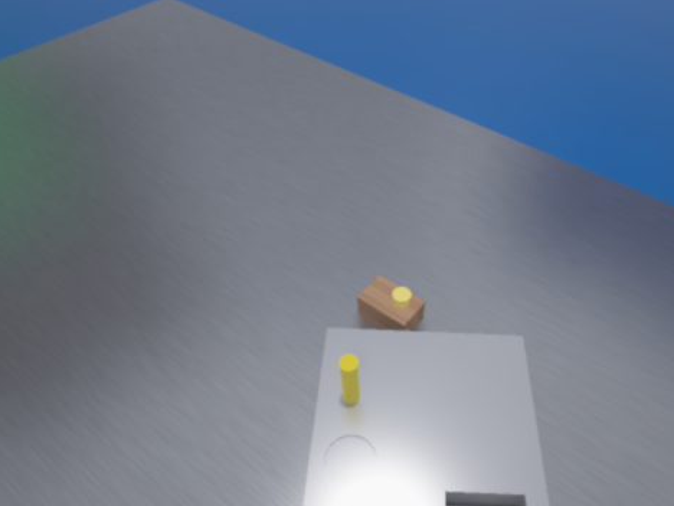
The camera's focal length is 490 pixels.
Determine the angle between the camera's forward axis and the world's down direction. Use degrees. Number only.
44

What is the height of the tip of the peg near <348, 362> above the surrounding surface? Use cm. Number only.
6.4

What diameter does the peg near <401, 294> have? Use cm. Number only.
2.1

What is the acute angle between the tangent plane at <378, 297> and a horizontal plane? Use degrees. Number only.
1

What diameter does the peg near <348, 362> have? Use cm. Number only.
1.7

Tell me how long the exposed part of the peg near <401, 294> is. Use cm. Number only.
1.2

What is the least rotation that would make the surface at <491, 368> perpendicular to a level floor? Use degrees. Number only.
90

